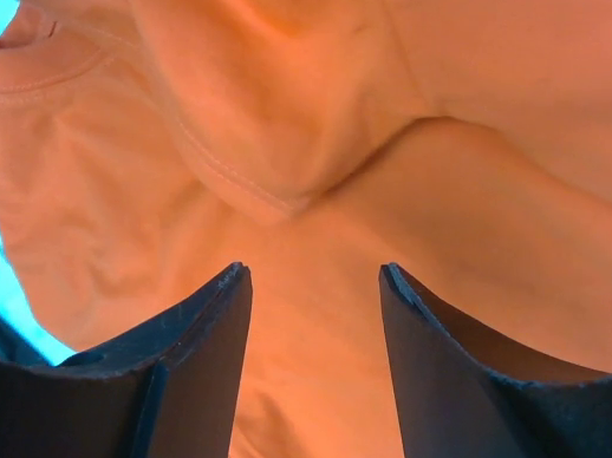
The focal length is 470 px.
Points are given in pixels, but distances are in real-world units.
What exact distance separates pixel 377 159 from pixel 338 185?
0.065 feet

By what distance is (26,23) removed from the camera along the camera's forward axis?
228mm

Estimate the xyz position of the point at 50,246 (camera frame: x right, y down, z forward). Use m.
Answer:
(-0.148, 0.010, 0.271)

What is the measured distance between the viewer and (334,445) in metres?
0.237

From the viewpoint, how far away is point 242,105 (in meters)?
0.168

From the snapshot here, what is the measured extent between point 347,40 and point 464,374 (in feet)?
0.398

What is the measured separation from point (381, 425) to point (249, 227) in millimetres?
112

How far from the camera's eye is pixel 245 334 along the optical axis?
141 millimetres

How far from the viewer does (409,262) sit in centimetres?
18.1

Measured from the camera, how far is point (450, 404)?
0.072 m

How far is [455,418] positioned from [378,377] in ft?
0.473

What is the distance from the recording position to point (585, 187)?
141 mm

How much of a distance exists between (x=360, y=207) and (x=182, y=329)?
0.343 feet

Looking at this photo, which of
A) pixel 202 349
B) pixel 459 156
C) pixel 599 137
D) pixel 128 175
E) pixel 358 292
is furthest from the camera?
pixel 128 175

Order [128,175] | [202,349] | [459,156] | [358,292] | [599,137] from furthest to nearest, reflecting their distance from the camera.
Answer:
[128,175]
[358,292]
[459,156]
[599,137]
[202,349]

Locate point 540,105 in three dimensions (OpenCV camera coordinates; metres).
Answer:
(0.072, -0.038, 0.139)

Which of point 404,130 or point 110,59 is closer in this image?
point 404,130

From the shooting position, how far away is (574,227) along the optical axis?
14.7cm

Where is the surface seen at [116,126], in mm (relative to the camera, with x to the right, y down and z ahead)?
(-91, -49, 223)

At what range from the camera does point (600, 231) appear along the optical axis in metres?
0.144

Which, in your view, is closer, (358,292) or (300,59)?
(300,59)

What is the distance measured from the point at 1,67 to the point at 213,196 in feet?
0.408

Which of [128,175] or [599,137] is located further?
[128,175]
